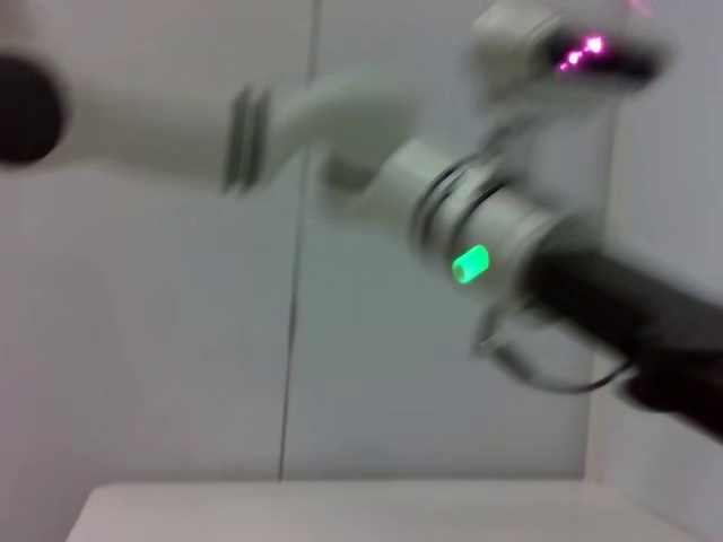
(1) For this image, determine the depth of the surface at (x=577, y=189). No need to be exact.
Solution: Looking through the camera, the surface at (x=577, y=189) is about 79 cm away.
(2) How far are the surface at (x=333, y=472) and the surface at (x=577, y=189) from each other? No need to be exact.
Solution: The direct distance between the surface at (x=333, y=472) and the surface at (x=577, y=189) works out to 42 cm.
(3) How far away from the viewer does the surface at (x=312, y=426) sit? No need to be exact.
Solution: The distance between the lens and the surface at (x=312, y=426) is 74 cm.
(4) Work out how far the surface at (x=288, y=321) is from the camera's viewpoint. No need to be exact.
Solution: In this image, the depth of the surface at (x=288, y=321) is roughly 73 cm.
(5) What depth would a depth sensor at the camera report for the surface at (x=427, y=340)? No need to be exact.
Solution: The distance from the camera to the surface at (x=427, y=340) is 77 cm.
